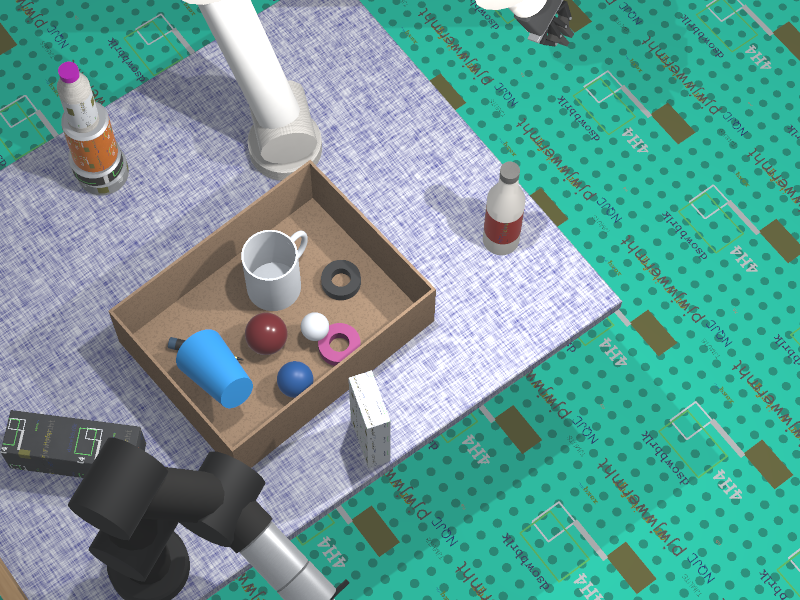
In this photo, of point (531, 52) and the box located at (369, 419), the one closer to the camera is the box located at (369, 419).
The estimated depth of point (253, 343) from the camera is 2.71 metres.
In the real scene, the box located at (369, 419) and the ball located at (294, 378) are separated by 0.20 metres, point to point.
The ball located at (294, 378) is at a depth of 2.68 metres.
In the comparison between point (314, 546) and point (103, 435), the closer to the camera is point (103, 435).
Point (703, 256) and point (326, 221) differ in depth, and the closer of them is point (326, 221).
The distance between the lens and point (206, 113) is 2.94 metres.
